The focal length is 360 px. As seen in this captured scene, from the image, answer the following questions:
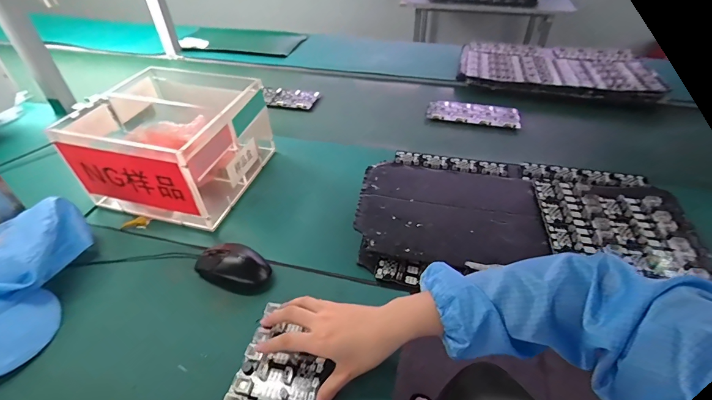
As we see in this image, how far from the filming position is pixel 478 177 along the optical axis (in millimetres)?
686

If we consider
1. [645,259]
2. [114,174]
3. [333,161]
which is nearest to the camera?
[645,259]

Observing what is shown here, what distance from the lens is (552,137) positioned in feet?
2.842

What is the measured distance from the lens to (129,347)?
0.452 meters

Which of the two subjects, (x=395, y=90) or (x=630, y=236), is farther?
(x=395, y=90)

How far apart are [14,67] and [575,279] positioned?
1290 millimetres

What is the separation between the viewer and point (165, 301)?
503 mm

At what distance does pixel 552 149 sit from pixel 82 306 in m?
0.964

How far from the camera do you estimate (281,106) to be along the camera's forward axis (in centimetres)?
95.6

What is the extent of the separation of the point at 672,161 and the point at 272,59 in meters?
1.109

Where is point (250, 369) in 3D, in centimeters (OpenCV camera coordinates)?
(-12.2, 19.5, 41.6)

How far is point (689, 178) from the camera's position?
644mm

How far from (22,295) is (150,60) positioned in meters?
1.024

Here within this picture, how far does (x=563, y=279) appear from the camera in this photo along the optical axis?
13.85 inches

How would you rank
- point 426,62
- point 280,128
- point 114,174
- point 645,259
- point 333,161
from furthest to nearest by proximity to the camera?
1. point 426,62
2. point 280,128
3. point 333,161
4. point 114,174
5. point 645,259

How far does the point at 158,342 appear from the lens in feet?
1.509

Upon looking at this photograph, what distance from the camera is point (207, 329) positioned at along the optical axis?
18.68 inches

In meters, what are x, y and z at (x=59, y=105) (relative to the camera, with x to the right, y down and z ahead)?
(-0.733, -0.233, 0.892)

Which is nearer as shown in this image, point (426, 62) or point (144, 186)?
point (144, 186)

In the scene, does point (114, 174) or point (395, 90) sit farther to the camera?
point (395, 90)

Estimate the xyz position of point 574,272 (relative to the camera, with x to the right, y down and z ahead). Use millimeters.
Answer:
(214, 71, 354)

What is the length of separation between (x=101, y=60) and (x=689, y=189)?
1635mm

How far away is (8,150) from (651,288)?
1237mm
